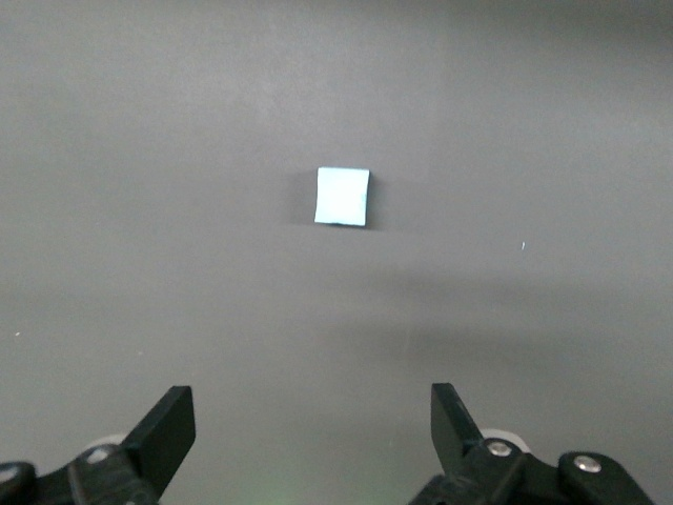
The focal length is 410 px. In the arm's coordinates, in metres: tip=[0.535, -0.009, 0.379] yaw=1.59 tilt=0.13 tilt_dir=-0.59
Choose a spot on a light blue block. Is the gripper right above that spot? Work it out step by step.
Light blue block: at (342, 186)
Going straight down, the gripper lands at: (353, 248)
Error right in the image ≈ -0.012 m
Error up in the image ≈ 0.079 m
Image right, in the arm's axes = (cos(yaw), sin(yaw)) = (cos(1.59), sin(1.59)) = (-0.019, 1.000)
Image up, in the arm's axes = (-sin(yaw), cos(yaw)) = (-1.000, -0.019)
Move = error right × image right + error up × image up = -0.012 × (-0.019, 1.000) + 0.079 × (-1.000, -0.019) = (-0.079, -0.014) m
New position = tip + move = (0.535, -0.009) + (-0.079, -0.014) = (0.456, -0.023) m
Length of the move = √((-0.079)² + (-0.014)²) = 0.080 m
Lined up (within 0.02 m)? 0.080 ≥ 0.02, so no
